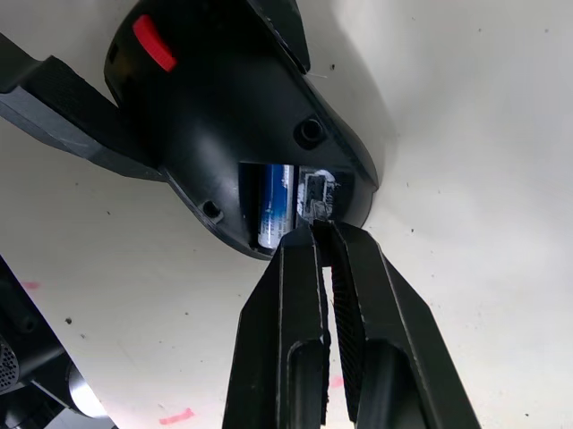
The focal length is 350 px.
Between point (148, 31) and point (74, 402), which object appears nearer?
point (148, 31)

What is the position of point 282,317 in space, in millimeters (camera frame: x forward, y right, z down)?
(63, -1, 20)

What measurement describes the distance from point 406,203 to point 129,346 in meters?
0.153

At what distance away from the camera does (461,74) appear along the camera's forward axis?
12.2 cm

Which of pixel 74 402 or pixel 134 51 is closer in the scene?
pixel 134 51

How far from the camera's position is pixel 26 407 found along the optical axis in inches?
15.24

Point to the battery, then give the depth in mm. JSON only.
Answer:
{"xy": [275, 204], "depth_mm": 119}

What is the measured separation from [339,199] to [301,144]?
0.022 m

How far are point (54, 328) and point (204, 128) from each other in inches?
5.74

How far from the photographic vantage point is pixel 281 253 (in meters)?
0.080

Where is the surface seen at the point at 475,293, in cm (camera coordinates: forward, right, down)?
(14.3, 7.7, 3.5)

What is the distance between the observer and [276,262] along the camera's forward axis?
0.077 metres

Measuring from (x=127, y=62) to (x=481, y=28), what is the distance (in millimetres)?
120

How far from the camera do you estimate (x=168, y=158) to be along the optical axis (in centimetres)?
12.0

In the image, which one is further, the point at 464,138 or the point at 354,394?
the point at 464,138

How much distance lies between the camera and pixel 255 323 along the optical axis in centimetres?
6.4

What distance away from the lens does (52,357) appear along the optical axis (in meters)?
0.311

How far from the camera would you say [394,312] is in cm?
6.5

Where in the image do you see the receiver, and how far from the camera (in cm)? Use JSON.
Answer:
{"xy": [317, 196], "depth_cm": 11.6}
